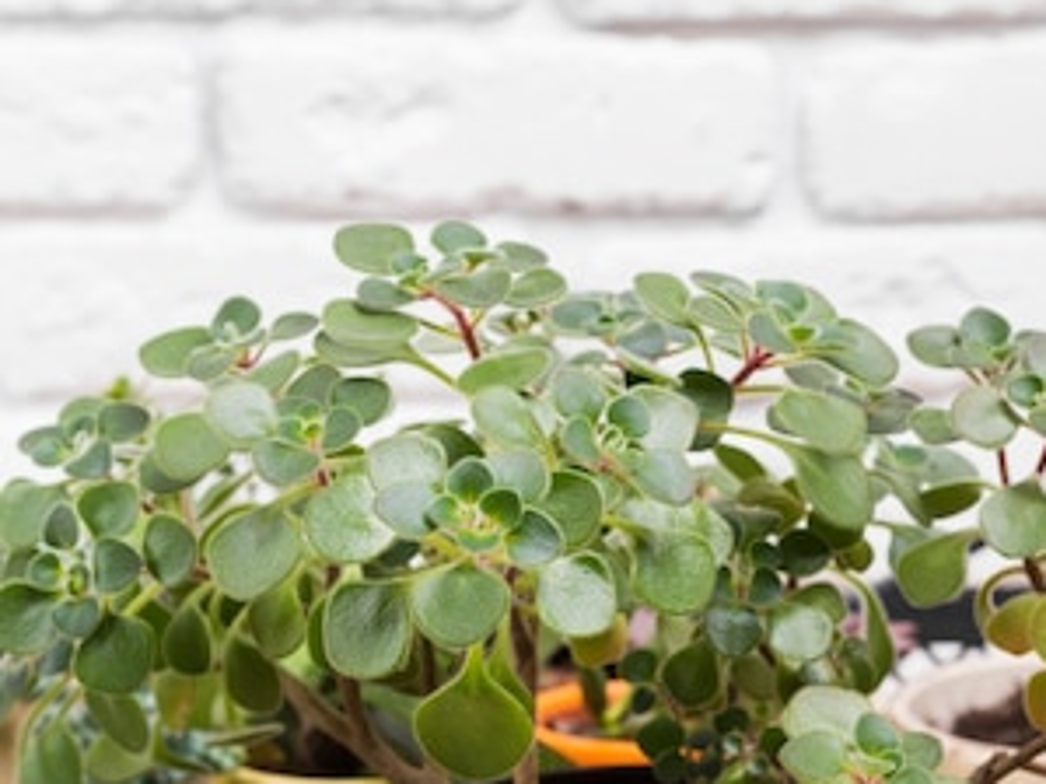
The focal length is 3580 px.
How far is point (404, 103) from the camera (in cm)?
132.1
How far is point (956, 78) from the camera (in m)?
1.332
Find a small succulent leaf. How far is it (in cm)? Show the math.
Location: (477, 722)
Endpoints: (470, 652), (481, 778)
Apparent span = sqrt((481 - 470)**2 + (778 - 652)**2) = 126 px
Physical span ~ 3.1 cm
Distance from the camera = focal length * physical span / apparent span = 3580 * 3.1 / 126 = 88.1 cm
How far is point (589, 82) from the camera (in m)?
1.321
